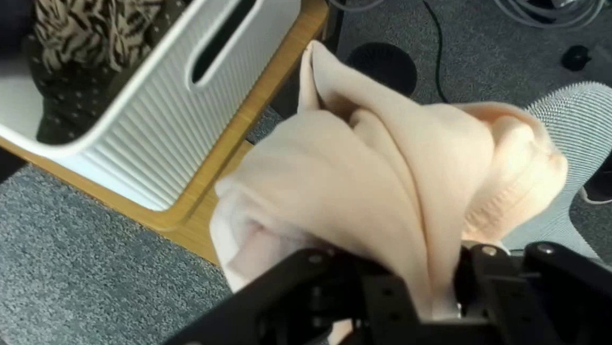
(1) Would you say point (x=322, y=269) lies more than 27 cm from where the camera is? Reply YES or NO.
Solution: NO
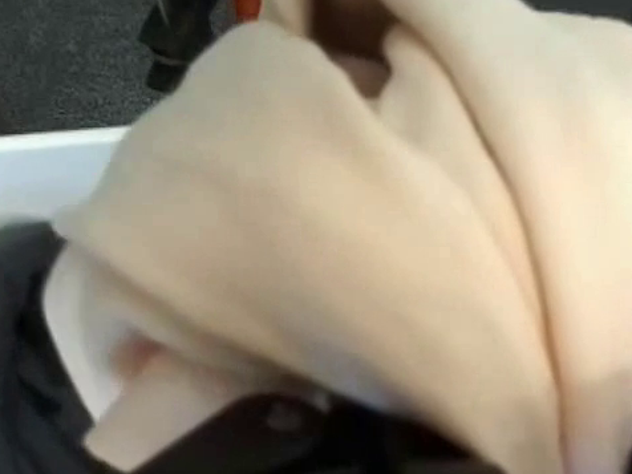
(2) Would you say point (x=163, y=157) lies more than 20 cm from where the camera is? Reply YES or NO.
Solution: NO
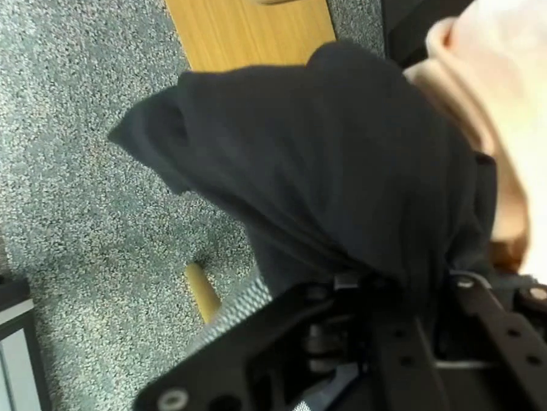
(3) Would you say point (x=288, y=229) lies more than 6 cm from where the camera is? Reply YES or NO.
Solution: YES
